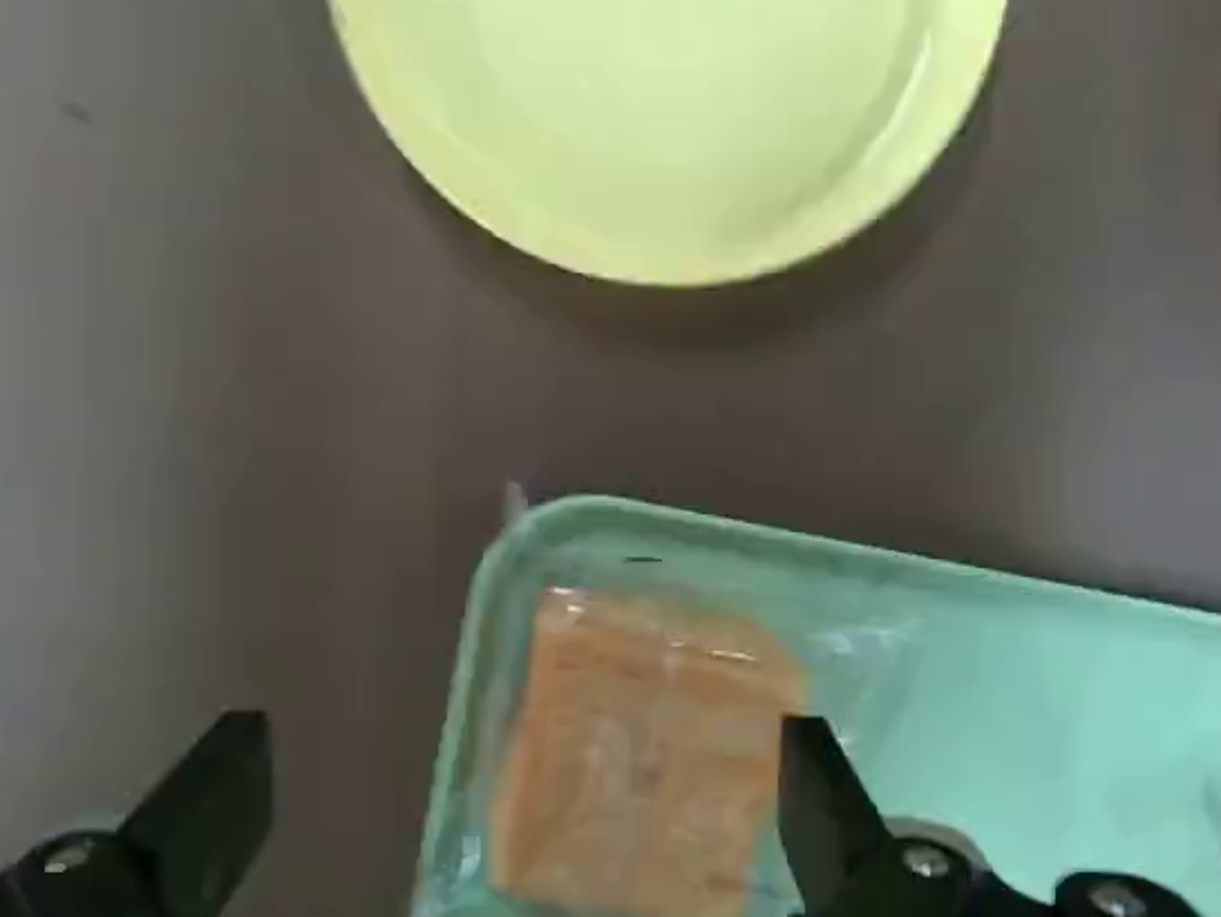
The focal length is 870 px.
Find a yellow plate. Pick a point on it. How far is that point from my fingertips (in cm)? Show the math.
Where the fingertips would meet: at (530, 728), depth ≈ 15.6 cm
Yellow plate: at (663, 57), depth ≈ 24.8 cm
Ahead = object depth − fingertip depth = 24.8 − 15.6 = 9.2 cm
Right of the fingertips ≈ 3.3 cm
Down from the fingertips ≈ -16.2 cm
Distance = √(ahead² + right² + down²) = √(9.2² + 3.3² + (-16.2)²) = 18.9 cm
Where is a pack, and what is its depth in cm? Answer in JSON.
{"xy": [640, 757], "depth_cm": 21.8}
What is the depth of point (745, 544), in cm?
25.9
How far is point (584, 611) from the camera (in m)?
0.227
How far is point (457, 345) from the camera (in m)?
0.257
